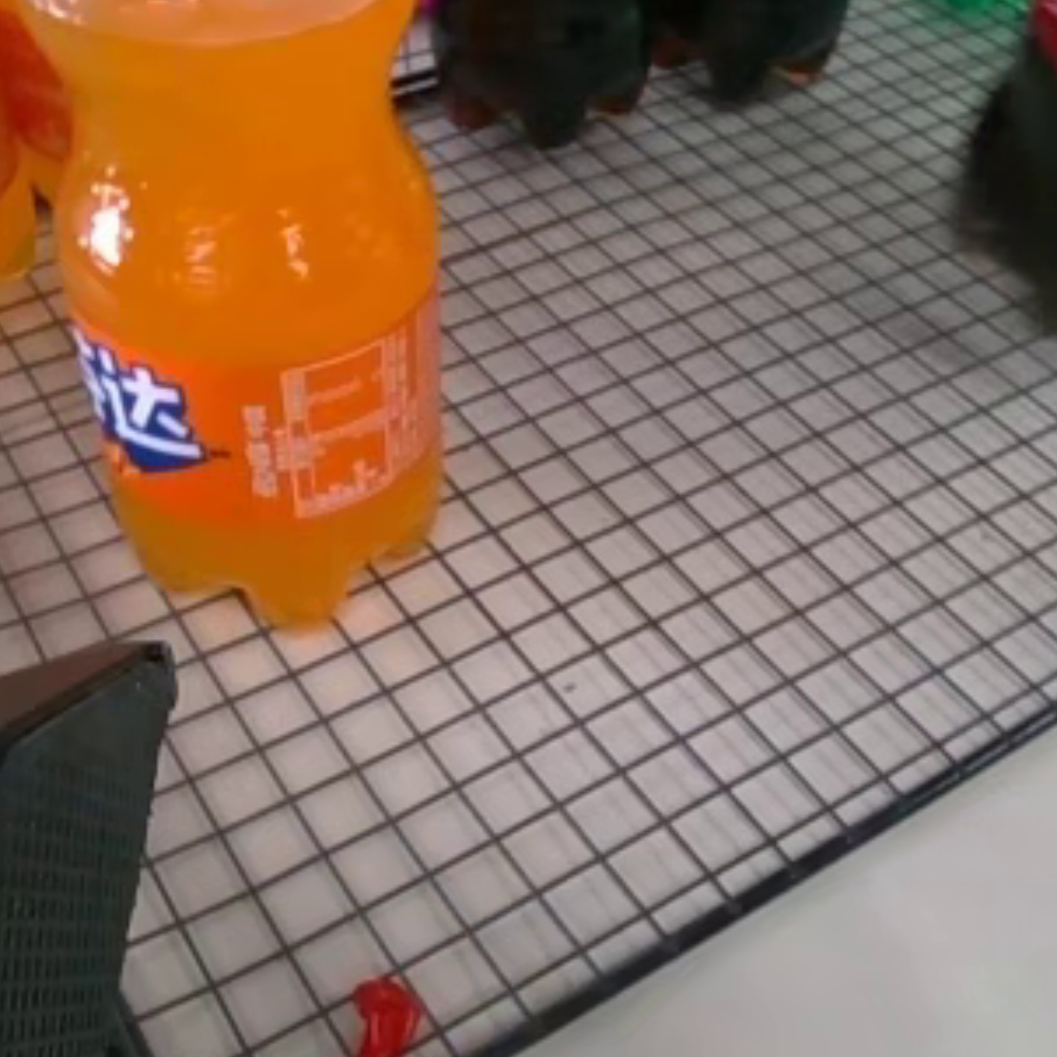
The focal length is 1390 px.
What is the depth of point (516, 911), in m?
0.224
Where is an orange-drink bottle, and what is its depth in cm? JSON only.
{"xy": [236, 194], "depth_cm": 19.6}
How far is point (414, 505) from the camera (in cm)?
25.5
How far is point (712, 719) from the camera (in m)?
0.250
